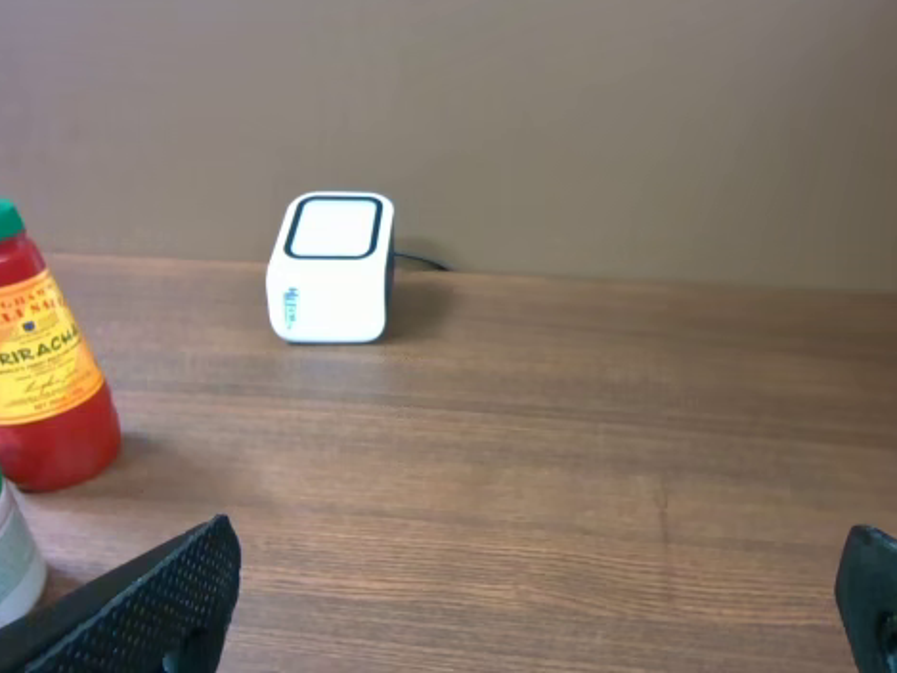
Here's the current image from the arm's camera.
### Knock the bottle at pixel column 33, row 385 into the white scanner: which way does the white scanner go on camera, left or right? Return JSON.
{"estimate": "right"}

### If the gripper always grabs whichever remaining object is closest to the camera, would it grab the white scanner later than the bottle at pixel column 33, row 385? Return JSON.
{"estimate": "yes"}

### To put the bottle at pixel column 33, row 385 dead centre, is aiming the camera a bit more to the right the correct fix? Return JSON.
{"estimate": "no"}

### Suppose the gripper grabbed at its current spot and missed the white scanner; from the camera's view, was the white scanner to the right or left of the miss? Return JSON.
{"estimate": "left"}

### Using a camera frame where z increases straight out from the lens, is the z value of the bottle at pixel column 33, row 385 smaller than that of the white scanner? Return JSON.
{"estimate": "yes"}

